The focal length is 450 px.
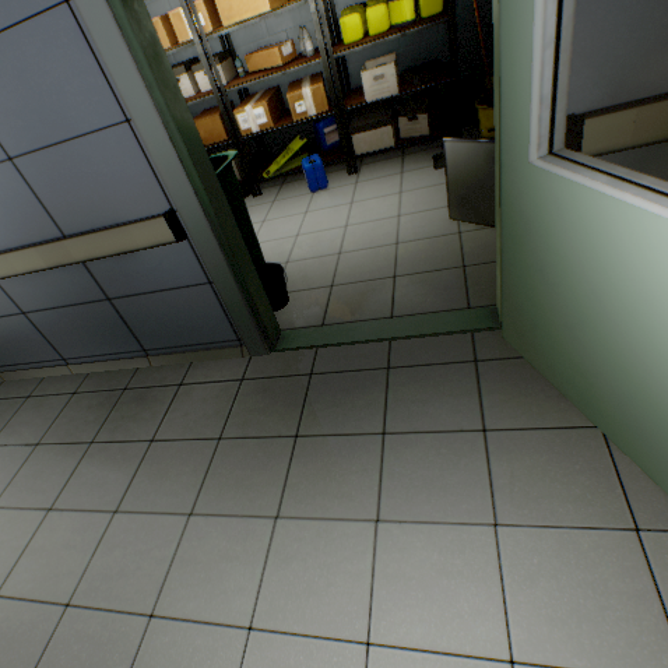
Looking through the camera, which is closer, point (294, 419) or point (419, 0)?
point (294, 419)

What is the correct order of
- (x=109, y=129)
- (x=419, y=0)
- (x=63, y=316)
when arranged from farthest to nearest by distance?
1. (x=419, y=0)
2. (x=63, y=316)
3. (x=109, y=129)

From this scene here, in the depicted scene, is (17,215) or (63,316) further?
(63,316)

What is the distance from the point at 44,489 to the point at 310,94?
4467mm

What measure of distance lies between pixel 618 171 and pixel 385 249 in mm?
2347

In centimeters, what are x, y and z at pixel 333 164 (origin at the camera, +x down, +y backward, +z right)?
(-193, -532, -4)

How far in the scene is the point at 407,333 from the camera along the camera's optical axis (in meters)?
2.94

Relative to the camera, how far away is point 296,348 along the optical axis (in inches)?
123

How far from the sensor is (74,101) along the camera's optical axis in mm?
2214

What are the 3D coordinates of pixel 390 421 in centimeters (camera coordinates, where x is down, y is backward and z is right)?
(49, -245, 30)

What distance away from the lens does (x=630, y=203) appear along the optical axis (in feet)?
4.87

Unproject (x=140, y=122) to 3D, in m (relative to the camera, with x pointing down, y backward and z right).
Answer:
(-1.04, -2.22, -0.97)

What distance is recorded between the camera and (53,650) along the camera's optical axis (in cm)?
187

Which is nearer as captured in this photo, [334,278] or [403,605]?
[403,605]

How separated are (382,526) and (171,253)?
6.49 ft

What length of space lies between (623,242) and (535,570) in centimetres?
123

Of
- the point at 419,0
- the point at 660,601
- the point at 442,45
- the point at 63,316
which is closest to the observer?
the point at 660,601

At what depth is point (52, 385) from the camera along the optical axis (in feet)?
11.7

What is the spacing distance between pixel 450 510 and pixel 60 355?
3231 millimetres

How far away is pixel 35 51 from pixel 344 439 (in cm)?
242

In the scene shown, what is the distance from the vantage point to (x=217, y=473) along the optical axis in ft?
8.03

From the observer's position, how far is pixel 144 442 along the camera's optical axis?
9.12 ft

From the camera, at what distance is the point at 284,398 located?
278 cm
